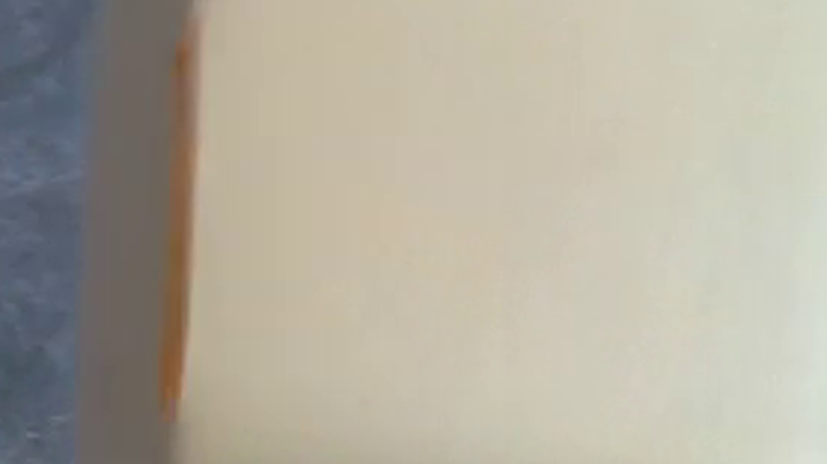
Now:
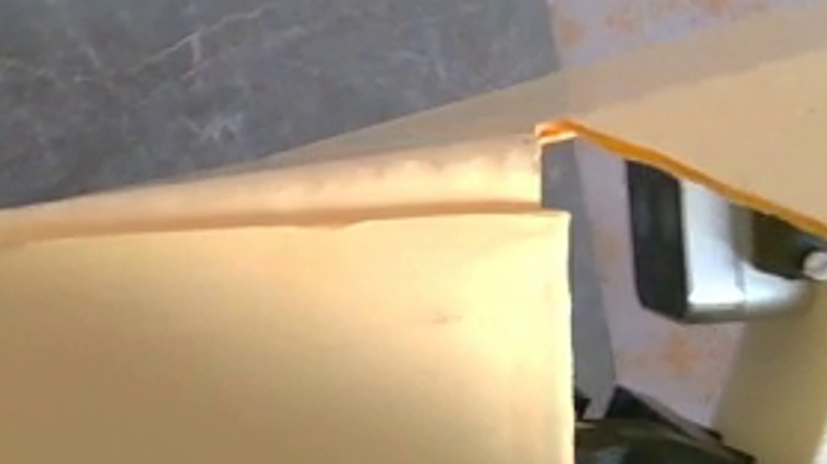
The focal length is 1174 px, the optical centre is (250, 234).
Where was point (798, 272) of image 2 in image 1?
moved
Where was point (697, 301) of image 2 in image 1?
moved
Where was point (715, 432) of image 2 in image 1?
hidden
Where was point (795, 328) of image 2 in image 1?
moved
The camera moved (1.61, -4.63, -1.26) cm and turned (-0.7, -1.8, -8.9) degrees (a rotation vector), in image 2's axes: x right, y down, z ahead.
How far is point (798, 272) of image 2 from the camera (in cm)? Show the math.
In image 1: it moved, so can't triangulate
Estimated depth: about 20.7 cm
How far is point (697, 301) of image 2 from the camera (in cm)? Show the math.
In image 1: it moved, so can't triangulate
Estimated depth: about 21.4 cm
